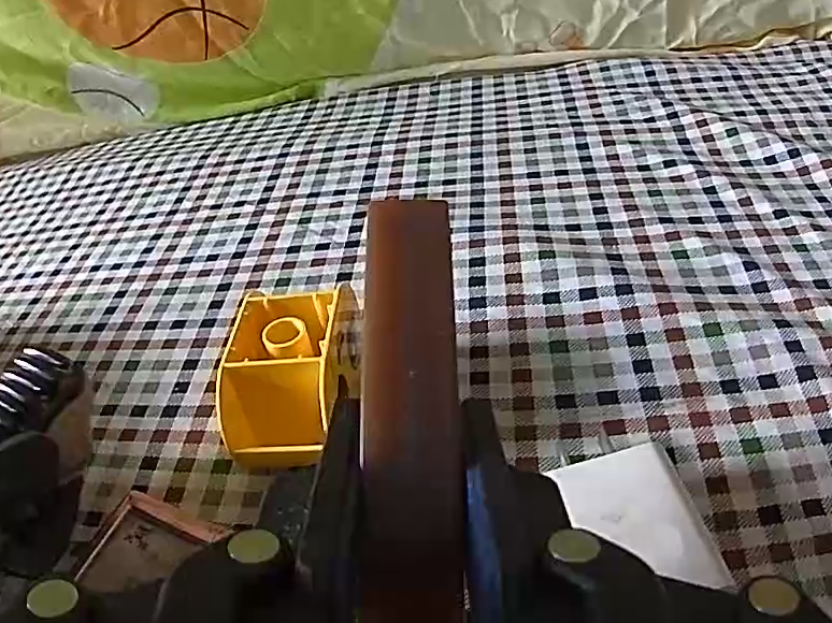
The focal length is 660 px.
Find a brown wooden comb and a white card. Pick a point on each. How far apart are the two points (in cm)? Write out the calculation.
Brown wooden comb: at (411, 422), depth ~ 10.3 cm
White card: at (645, 513), depth ~ 14.0 cm
Gap across the image ~ 6.6 cm
Depth gap = 14.0 - 10.3 = 3.7 cm
Distance = sqrt(gap across the image**2 + depth gap**2) = sqrt(6.6**2 + 3.7**2) = 7.6 cm
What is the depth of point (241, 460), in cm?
17.7
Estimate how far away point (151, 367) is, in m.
0.25
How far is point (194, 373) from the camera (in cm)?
24.0
